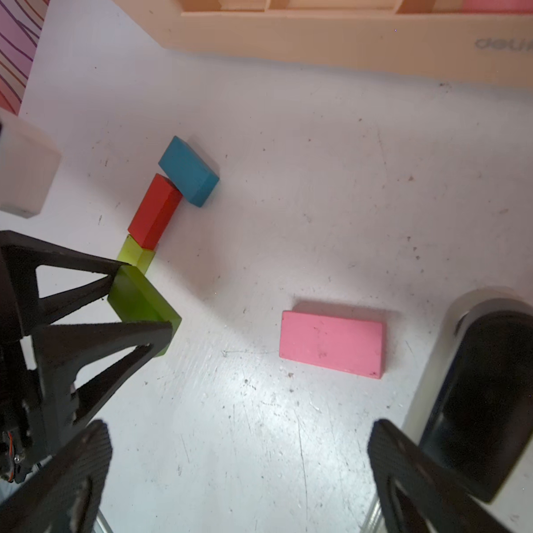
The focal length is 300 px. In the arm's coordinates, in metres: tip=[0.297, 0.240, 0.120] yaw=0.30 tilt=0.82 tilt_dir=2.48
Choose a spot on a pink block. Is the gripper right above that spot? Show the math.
Pink block: pixel (331, 344)
Where the gripper would land: (336, 381)
Error right in the picture ≈ 0.002 m
Error up in the picture ≈ 0.022 m
Picture right, in the arm's axes = (cos(yaw), sin(yaw)) = (cos(0.30), sin(0.30)) = (0.955, 0.296)
Picture up, in the arm's axes = (-sin(yaw), cos(yaw)) = (-0.296, 0.955)
Move = error right · picture right + error up · picture up = 0.002 · (0.955, 0.296) + 0.022 · (-0.296, 0.955) = (-0.005, 0.022) m
Goal = tip + move = (0.297, 0.240) + (-0.005, 0.022) = (0.292, 0.262) m
Length of the move = √((-0.005)² + 0.022²) = 0.023 m
Lined up (within 0.02 m)? 0.023 ≥ 0.02, so no
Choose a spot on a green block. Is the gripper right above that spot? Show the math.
Green block: pixel (140, 300)
Where the gripper would land: (336, 381)
Error right in the picture ≈ -0.113 m
Error up in the picture ≈ 0.048 m
Picture right, in the arm's axes = (cos(yaw), sin(yaw)) = (cos(0.30), sin(0.30)) = (0.955, 0.296)
Picture up, in the arm's axes = (-sin(yaw), cos(yaw)) = (-0.296, 0.955)
Move = error right · picture right + error up · picture up = -0.113 · (0.955, 0.296) + 0.048 · (-0.296, 0.955) = (-0.122, 0.012) m
Goal = tip + move = (0.297, 0.240) + (-0.122, 0.012) = (0.175, 0.252) m
Length of the move = √((-0.122)² + 0.012²) = 0.123 m
Lined up (within 0.02 m)? 0.123 ≥ 0.02, so no
